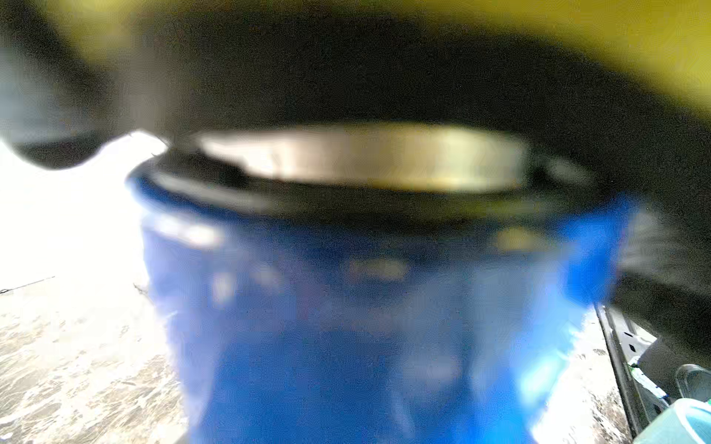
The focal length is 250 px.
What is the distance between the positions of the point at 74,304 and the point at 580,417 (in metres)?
0.662

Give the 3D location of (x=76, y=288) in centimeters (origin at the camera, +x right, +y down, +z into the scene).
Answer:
(-39.3, 8.8, 35.2)

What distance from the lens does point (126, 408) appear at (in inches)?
9.49

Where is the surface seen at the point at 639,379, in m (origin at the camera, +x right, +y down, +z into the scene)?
(0.402, 0.207, 0.346)

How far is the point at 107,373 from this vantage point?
26.5 cm

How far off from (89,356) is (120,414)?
0.089 metres

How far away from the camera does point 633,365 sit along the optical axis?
36.8 centimetres

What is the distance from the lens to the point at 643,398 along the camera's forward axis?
1.075ft

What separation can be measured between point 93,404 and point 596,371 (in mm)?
620

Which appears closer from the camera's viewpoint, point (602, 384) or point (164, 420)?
point (164, 420)

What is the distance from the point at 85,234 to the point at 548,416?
0.720m

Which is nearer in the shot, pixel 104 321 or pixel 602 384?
pixel 104 321

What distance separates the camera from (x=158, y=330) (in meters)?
0.316

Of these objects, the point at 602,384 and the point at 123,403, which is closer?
the point at 123,403

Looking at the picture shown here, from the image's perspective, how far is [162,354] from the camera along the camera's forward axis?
291mm

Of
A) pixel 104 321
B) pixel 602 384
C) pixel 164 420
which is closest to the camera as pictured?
pixel 164 420

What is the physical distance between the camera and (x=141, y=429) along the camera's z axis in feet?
0.751

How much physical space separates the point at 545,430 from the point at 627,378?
18.3cm

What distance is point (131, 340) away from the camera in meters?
0.298

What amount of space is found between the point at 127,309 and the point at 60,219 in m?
0.192

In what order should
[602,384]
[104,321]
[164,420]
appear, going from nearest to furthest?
[164,420] < [104,321] < [602,384]

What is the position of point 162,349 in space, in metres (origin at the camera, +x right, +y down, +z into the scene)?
(-0.227, 0.143, 0.296)

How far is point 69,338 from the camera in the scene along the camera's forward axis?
290mm
